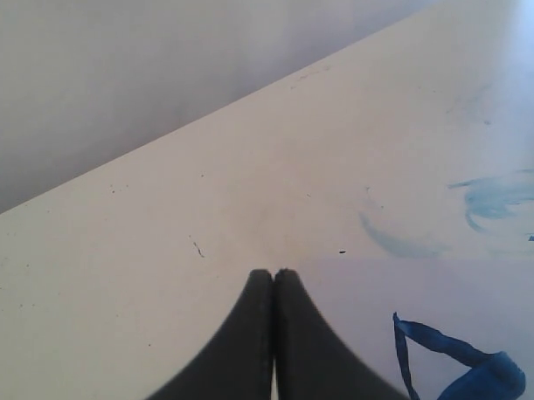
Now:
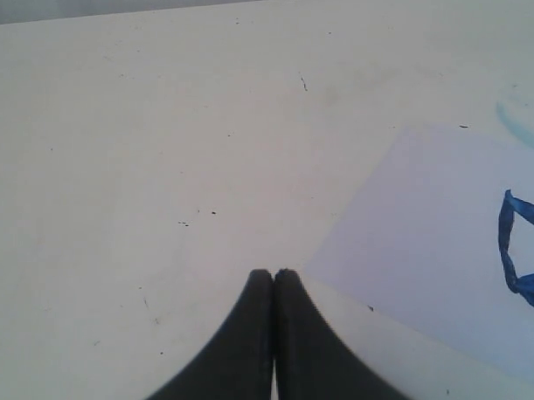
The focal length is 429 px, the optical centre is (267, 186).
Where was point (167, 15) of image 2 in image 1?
[44, 205]
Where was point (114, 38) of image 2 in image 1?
[2, 258]
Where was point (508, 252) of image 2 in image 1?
[412, 385]
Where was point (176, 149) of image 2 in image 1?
[108, 385]
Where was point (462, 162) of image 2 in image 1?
[353, 295]
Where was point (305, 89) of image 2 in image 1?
[203, 256]
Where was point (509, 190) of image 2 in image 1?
[395, 313]
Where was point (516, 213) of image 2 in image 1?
[406, 338]
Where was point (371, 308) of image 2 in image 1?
out of view
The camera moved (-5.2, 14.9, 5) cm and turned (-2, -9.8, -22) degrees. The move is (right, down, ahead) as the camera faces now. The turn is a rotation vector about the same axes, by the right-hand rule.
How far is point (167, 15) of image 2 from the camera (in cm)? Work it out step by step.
Same point in image 1: (44, 205)
Lens distortion: small
With the camera's turn undone = (44, 205) rotated by (2, 9.8, 22) degrees = (139, 124)
Parallax in y = 124 - 15 = 109 px
Pixels from centre = 124 - 186 = -62 px
Depth = (focal length * move down - pixels from centre * move ahead) / parallax = (429 * 14.9 - (-62) * 5) / 109 = (6392.1 - (-310)) / 109 = 6702.1 / 109 = 61.5 cm
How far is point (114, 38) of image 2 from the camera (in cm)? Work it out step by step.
Same point in image 1: (2, 258)
Lens distortion: small
With the camera's turn undone = (2, 258) rotated by (2, 9.8, 22) degrees = (89, 155)
Parallax in y = 155 - 38 = 117 px
Pixels from centre = 155 - 186 = -31 px
Depth = (focal length * move down - pixels from centre * move ahead) / parallax = (429 * 14.9 - (-31) * 5) / 117 = (6392.1 - (-155)) / 117 = 6547.1 / 117 = 56.0 cm
